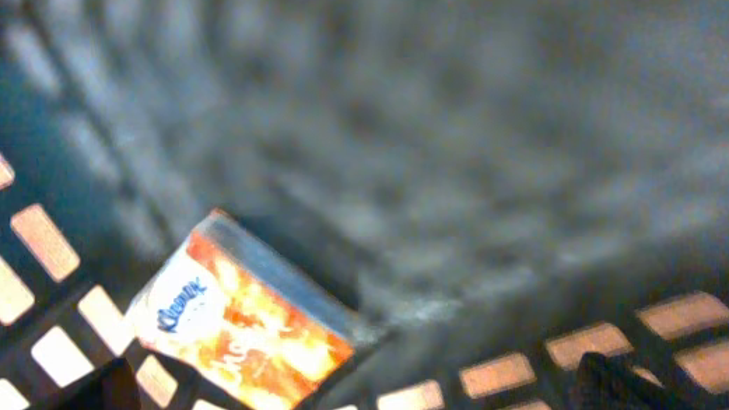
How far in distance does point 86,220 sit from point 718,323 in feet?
0.759

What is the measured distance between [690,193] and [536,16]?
0.093 metres

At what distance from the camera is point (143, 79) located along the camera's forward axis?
16.1 centimetres

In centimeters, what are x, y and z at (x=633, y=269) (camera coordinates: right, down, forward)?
(10.9, 2.6, 18.3)

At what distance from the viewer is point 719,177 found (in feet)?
0.568

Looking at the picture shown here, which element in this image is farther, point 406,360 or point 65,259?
point 406,360

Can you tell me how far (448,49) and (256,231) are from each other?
3.89 inches

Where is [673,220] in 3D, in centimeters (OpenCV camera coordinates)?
(12.2, 0.6, 17.9)

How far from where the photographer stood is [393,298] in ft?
0.628

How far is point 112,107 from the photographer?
164mm

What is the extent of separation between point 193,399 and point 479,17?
189 mm

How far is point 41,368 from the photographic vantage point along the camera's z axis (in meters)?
0.143

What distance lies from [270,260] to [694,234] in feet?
0.556

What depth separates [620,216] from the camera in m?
0.179

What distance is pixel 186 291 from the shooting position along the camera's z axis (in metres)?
0.162

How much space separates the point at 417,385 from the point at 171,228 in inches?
4.63

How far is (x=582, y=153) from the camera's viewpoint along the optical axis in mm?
169

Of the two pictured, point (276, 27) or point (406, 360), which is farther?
point (406, 360)

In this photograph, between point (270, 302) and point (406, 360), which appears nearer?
point (270, 302)

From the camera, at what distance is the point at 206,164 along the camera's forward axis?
17.2 centimetres

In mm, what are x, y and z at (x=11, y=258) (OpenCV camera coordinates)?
(-116, 17, 146)
